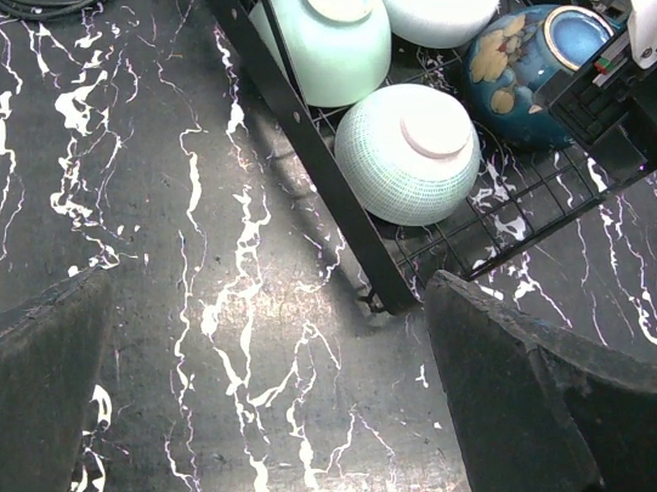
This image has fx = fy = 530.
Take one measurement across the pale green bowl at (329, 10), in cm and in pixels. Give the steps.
Actual size ~ 8.4 cm
Opposite edges: (286, 49), (387, 16)
Apparent size = sqrt((387 - 286)**2 + (49 - 16)**2) = 106 px
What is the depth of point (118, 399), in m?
0.35
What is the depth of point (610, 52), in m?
0.27
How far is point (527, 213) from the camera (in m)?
0.44
